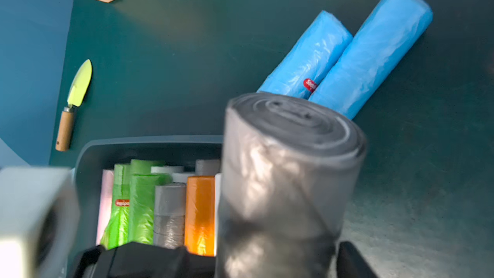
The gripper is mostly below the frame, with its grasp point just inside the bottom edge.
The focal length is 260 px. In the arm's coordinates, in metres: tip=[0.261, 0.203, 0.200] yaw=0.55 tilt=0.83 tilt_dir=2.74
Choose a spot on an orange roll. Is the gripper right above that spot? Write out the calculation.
Orange roll: at (201, 185)
Going straight down, the gripper lands at: (264, 268)
Gap right in the image ≈ -0.135 m
Gap up in the image ≈ 0.017 m
Image right, in the arm's axes = (cos(yaw), sin(yaw)) = (cos(0.55), sin(0.55)) = (0.853, 0.523)
Image up, in the arm's axes = (-sin(yaw), cos(yaw)) = (-0.523, 0.853)
Move = gap right * image right + gap up * image up = -0.135 * (0.853, 0.523) + 0.017 * (-0.523, 0.853) = (-0.124, -0.056) m
Target = tip + move = (0.261, 0.203) + (-0.124, -0.056) = (0.137, 0.147) m
Length of the move = sqrt((-0.124)^2 + (-0.056)^2) = 0.136 m
Lined up (within 0.02 m)? 0.136 >= 0.02, so no
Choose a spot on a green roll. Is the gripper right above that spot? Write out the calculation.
Green roll: at (144, 183)
Going straight down, the gripper lands at: (264, 268)
Gap right in the image ≈ -0.219 m
Gap up in the image ≈ 0.016 m
Image right, in the arm's axes = (cos(yaw), sin(yaw)) = (cos(0.55), sin(0.55)) = (0.853, 0.523)
Image up, in the arm's axes = (-sin(yaw), cos(yaw)) = (-0.523, 0.853)
Move = gap right * image right + gap up * image up = -0.219 * (0.853, 0.523) + 0.016 * (-0.523, 0.853) = (-0.195, -0.101) m
Target = tip + move = (0.261, 0.203) + (-0.195, -0.101) = (0.066, 0.102) m
Length of the move = sqrt((-0.195)^2 + (-0.101)^2) = 0.220 m
Lined up (within 0.02 m)? 0.220 >= 0.02, so no
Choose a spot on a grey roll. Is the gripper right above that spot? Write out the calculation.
Grey roll: at (170, 211)
Going straight down, the gripper lands at: (264, 268)
Gap right in the image ≈ -0.175 m
Gap up in the image ≈ -0.009 m (measured parallel to the ground, though from here the point appears above the landing spot)
Image right, in the arm's axes = (cos(yaw), sin(yaw)) = (cos(0.55), sin(0.55)) = (0.853, 0.523)
Image up, in the arm's axes = (-sin(yaw), cos(yaw)) = (-0.523, 0.853)
Move = gap right * image right + gap up * image up = -0.175 * (0.853, 0.523) + (-0.009) * (-0.523, 0.853) = (-0.145, -0.099) m
Target = tip + move = (0.261, 0.203) + (-0.145, -0.099) = (0.116, 0.104) m
Length of the move = sqrt((-0.145)^2 + (-0.099)^2) = 0.176 m
Lined up (within 0.02 m)? 0.176 >= 0.02, so no
